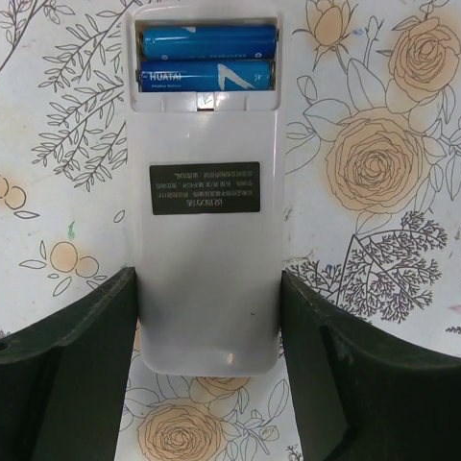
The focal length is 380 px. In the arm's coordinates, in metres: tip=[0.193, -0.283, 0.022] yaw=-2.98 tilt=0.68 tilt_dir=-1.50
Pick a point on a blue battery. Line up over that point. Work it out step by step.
Blue battery: at (202, 42)
Where the gripper would land: (208, 279)
Gap right in the picture: about -0.003 m
Gap up in the picture: about 0.084 m
Picture right, in the arm's axes = (cos(yaw), sin(yaw)) = (cos(-2.98), sin(-2.98)) = (-0.987, -0.161)
Picture up, in the arm's axes = (-sin(yaw), cos(yaw)) = (0.161, -0.987)
Move = gap right * picture right + gap up * picture up = -0.003 * (-0.987, -0.161) + 0.084 * (0.161, -0.987) = (0.016, -0.082) m
Goal = tip + move = (0.193, -0.283) + (0.016, -0.082) = (0.209, -0.365) m
Distance to move = sqrt(0.016^2 + (-0.082)^2) = 0.084 m
Lined up before moving (within 0.02 m)? 0.084 >= 0.02, so no
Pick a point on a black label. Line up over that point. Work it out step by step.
Black label: at (191, 187)
Where the gripper would land: (208, 279)
Gap right in the picture: about -0.007 m
Gap up in the picture: about 0.037 m
Picture right, in the arm's axes = (cos(yaw), sin(yaw)) = (cos(-2.98), sin(-2.98)) = (-0.987, -0.161)
Picture up, in the arm's axes = (-sin(yaw), cos(yaw)) = (0.161, -0.987)
Move = gap right * picture right + gap up * picture up = -0.007 * (-0.987, -0.161) + 0.037 * (0.161, -0.987) = (0.013, -0.035) m
Goal = tip + move = (0.193, -0.283) + (0.013, -0.035) = (0.206, -0.318) m
Distance to move = sqrt(0.013^2 + (-0.035)^2) = 0.037 m
Lined up before moving (within 0.02 m)? 0.037 >= 0.02, so no
